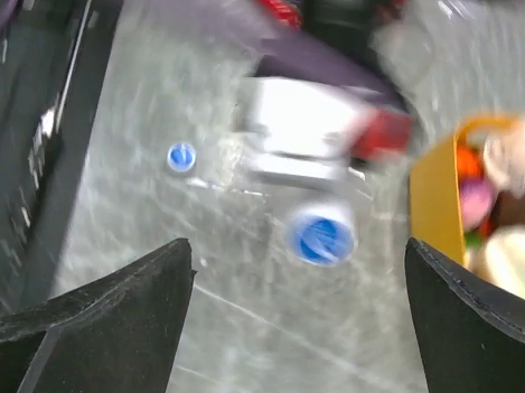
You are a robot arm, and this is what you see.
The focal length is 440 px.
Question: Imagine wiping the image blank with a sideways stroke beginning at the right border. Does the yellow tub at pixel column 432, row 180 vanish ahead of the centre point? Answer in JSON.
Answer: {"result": "yes"}

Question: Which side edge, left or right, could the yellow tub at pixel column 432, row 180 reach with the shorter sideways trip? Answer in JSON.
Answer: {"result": "right"}

